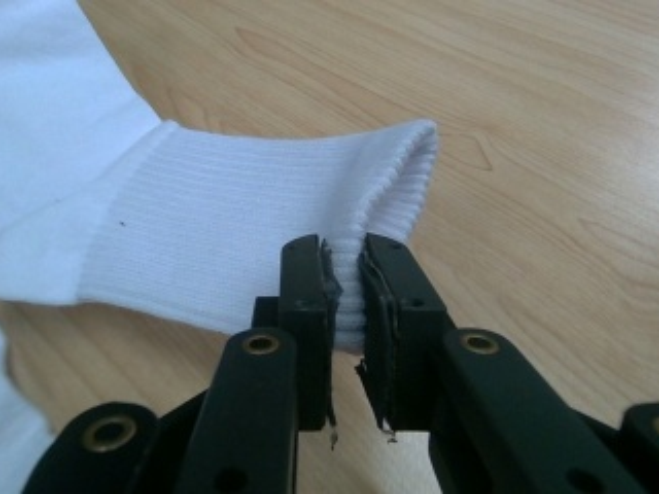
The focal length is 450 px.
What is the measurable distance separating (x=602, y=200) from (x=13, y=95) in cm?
24.1

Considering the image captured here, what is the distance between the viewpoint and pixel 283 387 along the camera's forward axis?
2.42 inches

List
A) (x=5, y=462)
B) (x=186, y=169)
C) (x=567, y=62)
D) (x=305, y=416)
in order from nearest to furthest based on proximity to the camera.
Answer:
(x=305, y=416), (x=5, y=462), (x=186, y=169), (x=567, y=62)

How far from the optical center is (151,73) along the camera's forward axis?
228 millimetres

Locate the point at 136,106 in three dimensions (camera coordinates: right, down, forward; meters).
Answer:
(-0.081, -0.060, 0.183)

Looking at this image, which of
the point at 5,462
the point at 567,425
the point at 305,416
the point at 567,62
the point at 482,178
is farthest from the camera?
the point at 567,62

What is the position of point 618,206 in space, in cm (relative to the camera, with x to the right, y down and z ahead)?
(10.9, -1.5, 17.5)

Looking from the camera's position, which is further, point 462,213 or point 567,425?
point 462,213

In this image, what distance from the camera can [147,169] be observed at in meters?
0.16

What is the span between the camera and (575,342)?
149 millimetres

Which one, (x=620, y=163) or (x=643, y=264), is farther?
(x=620, y=163)

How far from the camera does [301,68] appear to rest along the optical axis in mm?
224

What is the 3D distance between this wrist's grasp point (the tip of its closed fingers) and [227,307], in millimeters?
29

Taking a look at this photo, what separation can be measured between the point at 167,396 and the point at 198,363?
0.046ft

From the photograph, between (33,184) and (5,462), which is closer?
(5,462)

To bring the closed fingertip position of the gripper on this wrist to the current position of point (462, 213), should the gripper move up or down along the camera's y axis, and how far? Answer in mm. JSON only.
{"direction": "up", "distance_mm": 22}

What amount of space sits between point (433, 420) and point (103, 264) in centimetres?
10.6

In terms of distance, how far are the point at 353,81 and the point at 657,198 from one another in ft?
0.44

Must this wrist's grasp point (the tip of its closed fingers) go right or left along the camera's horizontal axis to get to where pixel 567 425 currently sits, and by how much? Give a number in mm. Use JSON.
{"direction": "right", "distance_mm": 27}

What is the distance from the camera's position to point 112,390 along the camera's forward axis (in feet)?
0.47

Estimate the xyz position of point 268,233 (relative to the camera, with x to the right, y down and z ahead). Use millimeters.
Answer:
(-18, -4, 127)

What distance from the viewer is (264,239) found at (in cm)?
12.6

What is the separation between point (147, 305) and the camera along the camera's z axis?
0.12 m

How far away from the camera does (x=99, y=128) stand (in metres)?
0.17

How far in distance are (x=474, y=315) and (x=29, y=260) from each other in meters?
0.15

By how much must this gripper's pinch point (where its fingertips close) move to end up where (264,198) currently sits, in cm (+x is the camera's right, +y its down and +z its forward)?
(-2.2, -2.3, 2.3)

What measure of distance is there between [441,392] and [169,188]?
11.8 cm
